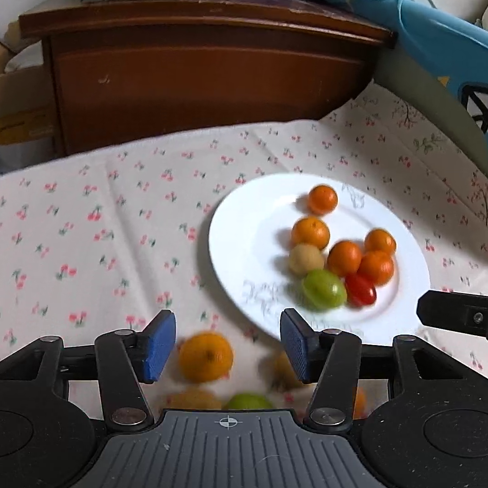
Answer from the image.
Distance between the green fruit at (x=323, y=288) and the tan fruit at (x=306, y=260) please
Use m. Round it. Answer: 0.03 metres
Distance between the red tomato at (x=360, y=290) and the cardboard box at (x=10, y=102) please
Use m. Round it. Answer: 0.55 metres
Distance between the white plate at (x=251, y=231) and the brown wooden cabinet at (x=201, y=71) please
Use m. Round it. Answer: 0.22 metres
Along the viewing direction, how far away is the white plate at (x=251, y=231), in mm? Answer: 298 millimetres
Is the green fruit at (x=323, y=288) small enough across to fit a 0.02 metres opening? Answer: No
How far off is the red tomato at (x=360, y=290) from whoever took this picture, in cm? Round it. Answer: 25 centimetres
